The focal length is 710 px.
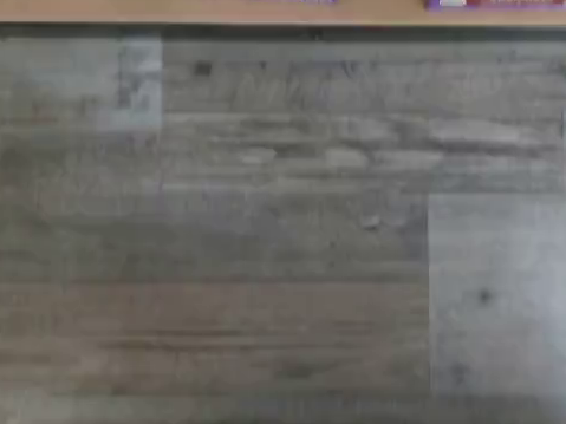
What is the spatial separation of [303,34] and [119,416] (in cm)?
39.0

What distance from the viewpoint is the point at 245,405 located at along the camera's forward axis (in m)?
0.658

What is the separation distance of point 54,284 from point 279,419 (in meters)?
0.241

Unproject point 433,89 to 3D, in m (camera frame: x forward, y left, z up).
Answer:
(0.657, -0.140, 0.114)

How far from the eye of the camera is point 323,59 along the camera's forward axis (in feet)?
2.179

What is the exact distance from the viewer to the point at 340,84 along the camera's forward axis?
2.173 ft

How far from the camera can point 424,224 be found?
65.3cm

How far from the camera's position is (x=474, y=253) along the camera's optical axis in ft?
2.130

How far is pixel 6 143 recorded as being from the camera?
0.680m

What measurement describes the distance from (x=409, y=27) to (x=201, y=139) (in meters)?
0.221

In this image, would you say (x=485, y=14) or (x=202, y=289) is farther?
(x=202, y=289)

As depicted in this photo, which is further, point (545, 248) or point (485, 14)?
point (545, 248)

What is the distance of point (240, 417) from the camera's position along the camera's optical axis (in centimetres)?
65.8

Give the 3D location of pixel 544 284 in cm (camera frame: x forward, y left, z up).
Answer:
(64.5, -24.0, -6.6)

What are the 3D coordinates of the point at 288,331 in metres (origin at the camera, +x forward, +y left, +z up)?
(0.657, -0.005, -0.110)

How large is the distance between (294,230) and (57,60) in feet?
0.889

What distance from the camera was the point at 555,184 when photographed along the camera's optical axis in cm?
64.7

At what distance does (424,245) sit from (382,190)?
0.210 ft

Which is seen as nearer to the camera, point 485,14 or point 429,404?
point 485,14

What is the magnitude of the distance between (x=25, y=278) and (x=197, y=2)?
0.297 metres

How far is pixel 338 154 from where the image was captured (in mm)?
660
